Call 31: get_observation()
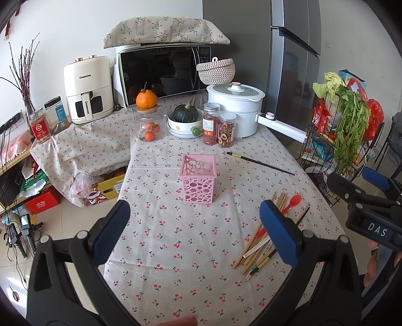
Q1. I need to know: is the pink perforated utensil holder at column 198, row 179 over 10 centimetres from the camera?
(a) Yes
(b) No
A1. a

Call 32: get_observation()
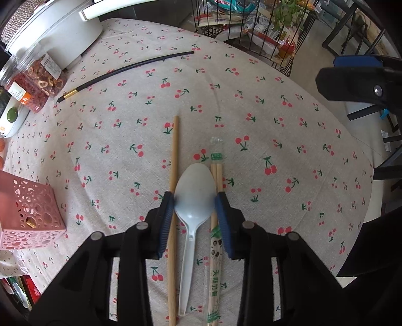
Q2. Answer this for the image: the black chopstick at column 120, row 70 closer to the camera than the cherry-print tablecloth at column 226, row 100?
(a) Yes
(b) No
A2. b

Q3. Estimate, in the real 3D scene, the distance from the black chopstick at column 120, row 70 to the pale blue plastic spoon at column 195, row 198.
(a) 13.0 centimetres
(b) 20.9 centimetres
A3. b

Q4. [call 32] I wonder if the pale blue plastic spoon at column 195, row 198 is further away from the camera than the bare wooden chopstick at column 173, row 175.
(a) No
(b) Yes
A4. a

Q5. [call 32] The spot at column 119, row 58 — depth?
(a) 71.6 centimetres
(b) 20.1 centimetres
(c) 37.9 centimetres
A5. b

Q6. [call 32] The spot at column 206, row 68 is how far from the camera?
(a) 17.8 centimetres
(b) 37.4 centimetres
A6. a

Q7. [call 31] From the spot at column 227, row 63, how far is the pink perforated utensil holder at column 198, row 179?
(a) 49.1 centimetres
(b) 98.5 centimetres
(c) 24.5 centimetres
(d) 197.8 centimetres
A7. a

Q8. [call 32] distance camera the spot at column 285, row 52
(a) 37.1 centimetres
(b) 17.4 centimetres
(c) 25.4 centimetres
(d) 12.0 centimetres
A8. c

